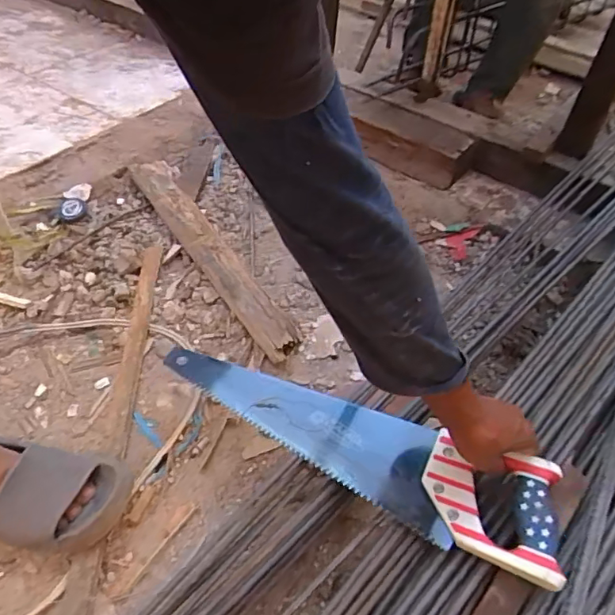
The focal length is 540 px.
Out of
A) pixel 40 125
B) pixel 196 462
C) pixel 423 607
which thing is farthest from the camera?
pixel 40 125

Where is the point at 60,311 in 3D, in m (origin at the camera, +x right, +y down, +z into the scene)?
(-0.437, 0.006, 0.948)

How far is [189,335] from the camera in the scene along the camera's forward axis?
92.4 cm

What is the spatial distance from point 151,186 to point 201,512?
72.5 cm

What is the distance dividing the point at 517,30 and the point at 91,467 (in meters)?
1.361

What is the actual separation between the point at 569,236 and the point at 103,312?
874mm

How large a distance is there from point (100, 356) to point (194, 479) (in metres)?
0.286

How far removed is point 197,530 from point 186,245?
551mm

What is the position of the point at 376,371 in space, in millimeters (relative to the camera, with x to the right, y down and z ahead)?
(60, 55, 466)

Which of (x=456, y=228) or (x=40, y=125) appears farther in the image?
(x=40, y=125)

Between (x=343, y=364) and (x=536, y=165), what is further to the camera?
(x=536, y=165)

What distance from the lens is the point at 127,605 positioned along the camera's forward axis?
24.65 inches

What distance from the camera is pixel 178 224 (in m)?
1.086

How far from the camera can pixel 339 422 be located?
0.659 meters

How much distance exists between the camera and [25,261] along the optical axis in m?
1.011

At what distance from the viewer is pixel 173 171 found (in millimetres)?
1254

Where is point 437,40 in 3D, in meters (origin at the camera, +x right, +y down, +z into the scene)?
(0.273, -0.561, 1.127)

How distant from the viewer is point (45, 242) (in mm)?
1048

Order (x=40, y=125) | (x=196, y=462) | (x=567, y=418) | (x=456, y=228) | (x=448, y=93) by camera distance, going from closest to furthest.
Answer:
1. (x=567, y=418)
2. (x=196, y=462)
3. (x=456, y=228)
4. (x=40, y=125)
5. (x=448, y=93)

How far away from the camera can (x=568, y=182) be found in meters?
1.105

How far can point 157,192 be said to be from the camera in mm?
1145

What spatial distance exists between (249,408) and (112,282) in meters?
0.451

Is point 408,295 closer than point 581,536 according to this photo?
Yes
